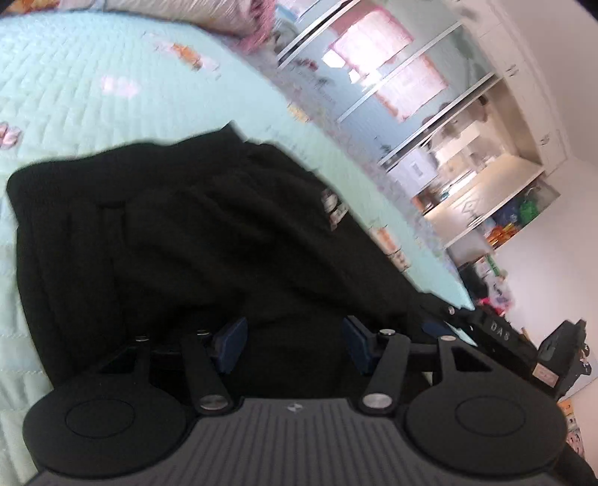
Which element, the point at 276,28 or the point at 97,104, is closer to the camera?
the point at 97,104

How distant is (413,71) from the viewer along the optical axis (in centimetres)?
181.8

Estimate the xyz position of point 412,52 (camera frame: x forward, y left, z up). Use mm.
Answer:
(1712, -996, 1678)

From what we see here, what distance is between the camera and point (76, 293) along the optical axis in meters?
0.09

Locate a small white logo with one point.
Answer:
[333, 209]

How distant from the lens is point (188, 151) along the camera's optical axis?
18.8 centimetres

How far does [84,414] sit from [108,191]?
11.9 centimetres

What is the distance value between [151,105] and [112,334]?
237mm

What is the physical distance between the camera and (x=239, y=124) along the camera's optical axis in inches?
13.91

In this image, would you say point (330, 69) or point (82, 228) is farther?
point (330, 69)

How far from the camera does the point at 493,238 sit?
240.0 cm

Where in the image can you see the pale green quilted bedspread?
(75, 94)

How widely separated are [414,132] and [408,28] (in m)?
0.97

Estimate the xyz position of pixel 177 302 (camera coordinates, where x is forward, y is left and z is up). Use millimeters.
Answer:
(127, 57, -24)

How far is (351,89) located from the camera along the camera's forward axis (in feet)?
6.57

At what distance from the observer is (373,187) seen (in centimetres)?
84.3

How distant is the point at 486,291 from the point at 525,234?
0.94m

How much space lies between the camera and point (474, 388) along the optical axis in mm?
53

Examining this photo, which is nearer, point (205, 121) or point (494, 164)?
point (205, 121)

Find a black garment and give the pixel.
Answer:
(209, 239)
